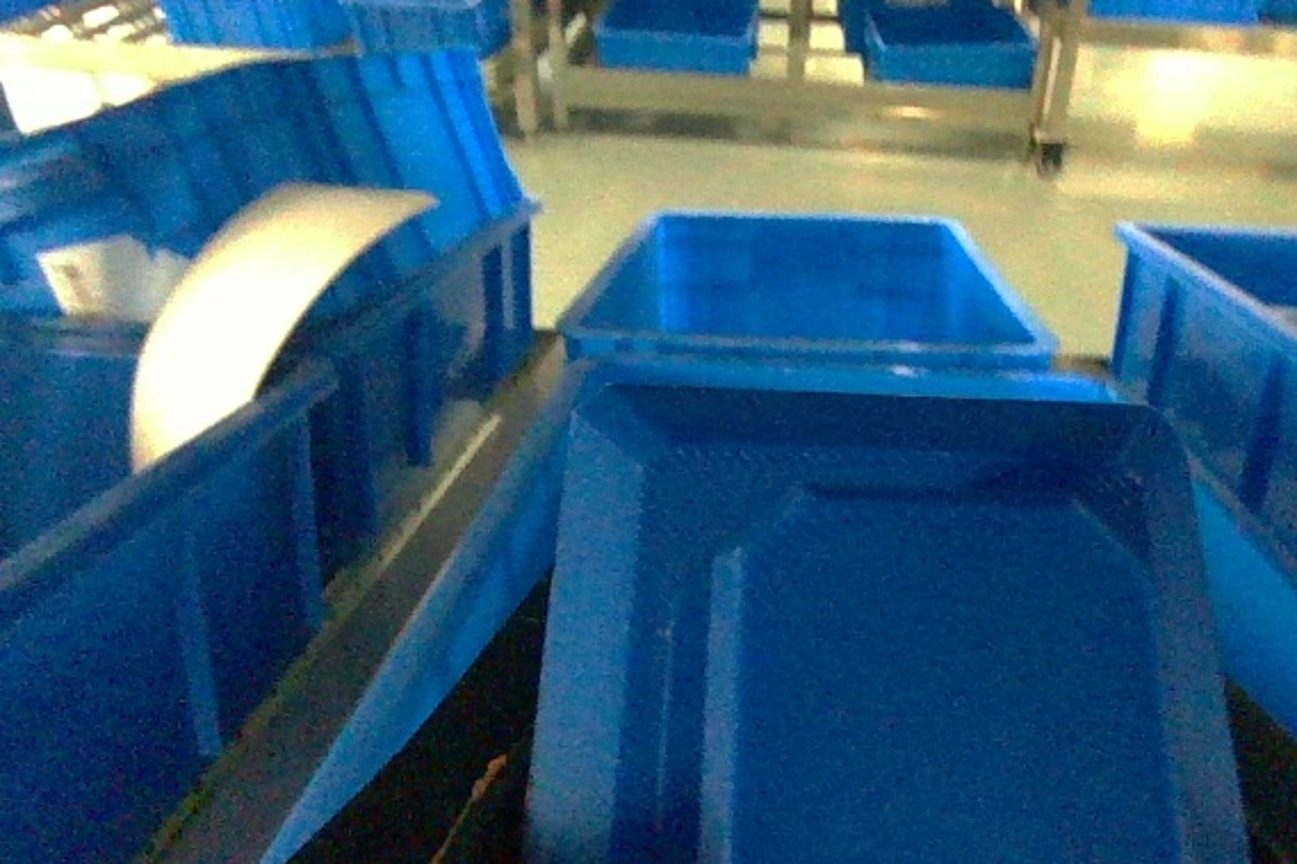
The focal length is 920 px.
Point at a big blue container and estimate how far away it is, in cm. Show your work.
Location: (874, 637)
Endpoints: (548, 631), (1214, 633)
Size in pixels = sqrt((1214 - 548)^2 + (633 - 631)^2) = 666 px
True size ≈ 4.6 cm
Distance = focal length * true size / size in pixels = 920 * 4.6 / 666 = 6.4 cm
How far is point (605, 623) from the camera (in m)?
0.061
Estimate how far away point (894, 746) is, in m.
0.061
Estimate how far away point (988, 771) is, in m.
0.061
